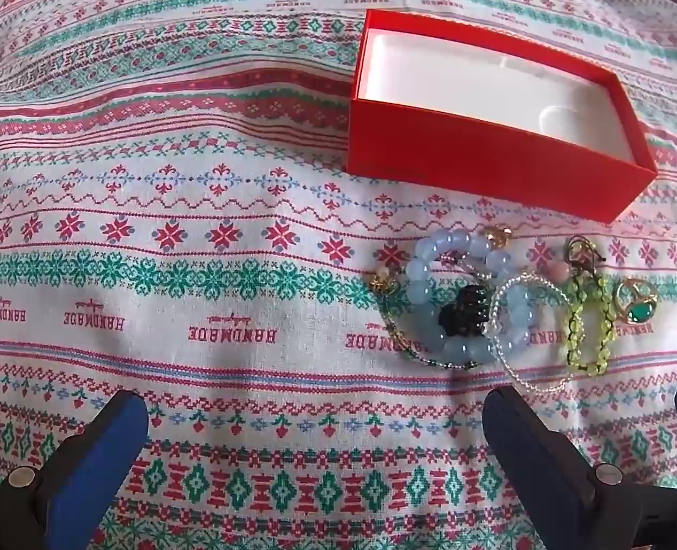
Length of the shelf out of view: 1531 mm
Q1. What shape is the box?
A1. The box is rectangular.

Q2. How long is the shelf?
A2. 1531 mm

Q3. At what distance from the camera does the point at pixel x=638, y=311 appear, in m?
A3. about 0.191m

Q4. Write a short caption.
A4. Beaded jewelry lies beside an empty red box on a festive printed cloth.

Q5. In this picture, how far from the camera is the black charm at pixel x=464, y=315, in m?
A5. about 0.185m

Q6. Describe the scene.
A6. An open, empty red box with a white interior sits on a cloth printed with rows of red, green and blue patterns. Next to it is a small pile of jewelry, including blue, green and pearly white beaded pieces and a black item. Two dark gripper fingers with blue inner sides reach in from the bottom of the view.

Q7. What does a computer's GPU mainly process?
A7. Graphics

